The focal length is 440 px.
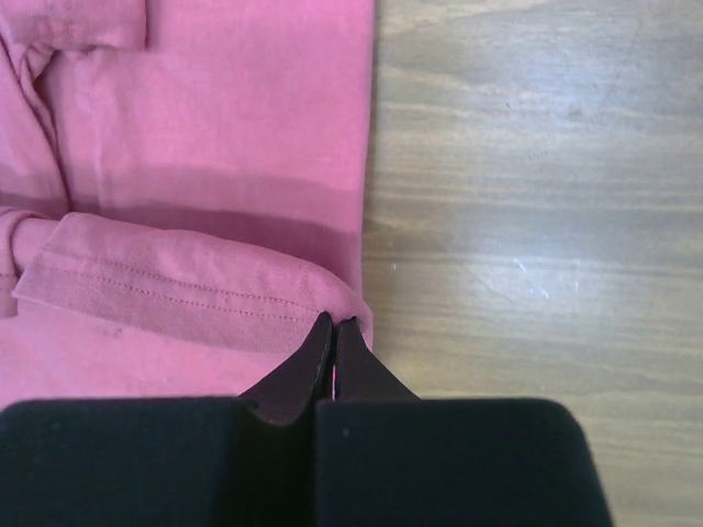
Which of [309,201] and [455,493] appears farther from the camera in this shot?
[309,201]

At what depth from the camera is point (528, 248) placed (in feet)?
0.626

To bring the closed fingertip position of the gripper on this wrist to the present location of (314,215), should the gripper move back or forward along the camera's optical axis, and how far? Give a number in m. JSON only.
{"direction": "forward", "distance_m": 0.043}

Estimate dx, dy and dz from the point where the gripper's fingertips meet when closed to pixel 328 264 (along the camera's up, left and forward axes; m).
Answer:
(0.020, 0.006, 0.049)

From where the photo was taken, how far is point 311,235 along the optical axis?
0.195 meters

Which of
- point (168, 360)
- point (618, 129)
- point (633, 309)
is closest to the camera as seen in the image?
point (618, 129)

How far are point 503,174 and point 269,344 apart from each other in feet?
0.385

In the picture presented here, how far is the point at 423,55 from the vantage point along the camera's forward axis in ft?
0.551

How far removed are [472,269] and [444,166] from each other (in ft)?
0.161

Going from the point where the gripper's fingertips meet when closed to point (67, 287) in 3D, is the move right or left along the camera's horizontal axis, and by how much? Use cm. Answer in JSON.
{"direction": "left", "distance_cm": 10.9}

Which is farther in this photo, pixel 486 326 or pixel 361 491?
pixel 486 326

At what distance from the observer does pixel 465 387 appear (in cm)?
22.2

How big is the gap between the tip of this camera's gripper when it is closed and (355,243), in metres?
0.054

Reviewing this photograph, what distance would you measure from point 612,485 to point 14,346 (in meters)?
0.335

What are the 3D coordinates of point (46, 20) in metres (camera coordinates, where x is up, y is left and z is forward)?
(0.096, 0.119, 0.167)

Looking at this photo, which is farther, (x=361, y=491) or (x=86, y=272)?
(x=86, y=272)

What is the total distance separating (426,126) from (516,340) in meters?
0.109

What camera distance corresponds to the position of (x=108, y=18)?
16.6cm

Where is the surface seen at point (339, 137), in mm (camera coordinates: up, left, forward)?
(54, 6, 180)

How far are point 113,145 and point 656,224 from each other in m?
0.237

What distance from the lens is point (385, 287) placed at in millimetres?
207

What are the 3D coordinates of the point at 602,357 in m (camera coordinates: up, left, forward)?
(-0.043, -0.119, 0.205)

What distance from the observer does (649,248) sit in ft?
0.603

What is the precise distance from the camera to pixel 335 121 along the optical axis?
17.9 cm

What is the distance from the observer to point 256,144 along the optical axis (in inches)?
7.34

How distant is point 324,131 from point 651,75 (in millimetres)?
126

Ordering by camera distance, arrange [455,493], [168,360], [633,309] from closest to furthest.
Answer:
1. [455,493]
2. [633,309]
3. [168,360]
